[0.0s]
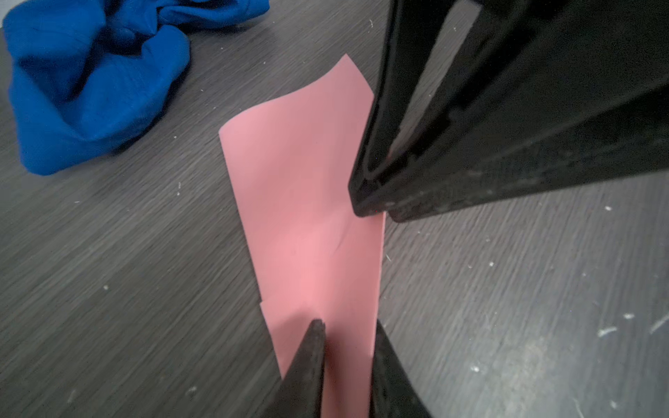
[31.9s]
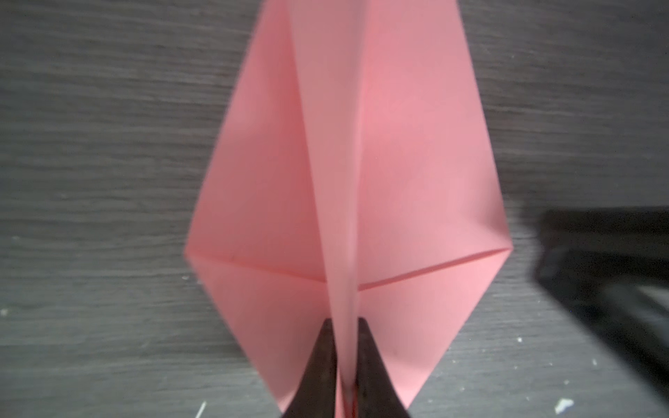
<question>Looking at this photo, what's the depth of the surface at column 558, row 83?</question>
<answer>10.2 centimeters</answer>
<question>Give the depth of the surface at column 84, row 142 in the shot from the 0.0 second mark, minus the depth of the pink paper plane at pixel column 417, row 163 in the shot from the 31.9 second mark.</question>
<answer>3.5 centimeters</answer>
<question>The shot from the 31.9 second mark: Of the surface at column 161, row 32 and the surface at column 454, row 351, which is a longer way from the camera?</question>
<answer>The surface at column 454, row 351</answer>
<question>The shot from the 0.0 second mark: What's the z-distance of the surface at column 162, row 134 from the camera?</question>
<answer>16.5 centimeters</answer>
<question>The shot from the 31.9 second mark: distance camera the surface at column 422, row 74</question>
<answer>9.0 centimeters</answer>
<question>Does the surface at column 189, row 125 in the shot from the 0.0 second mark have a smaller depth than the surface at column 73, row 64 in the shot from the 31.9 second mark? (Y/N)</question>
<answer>N</answer>
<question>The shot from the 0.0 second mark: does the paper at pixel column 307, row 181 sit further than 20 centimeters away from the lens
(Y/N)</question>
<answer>N</answer>
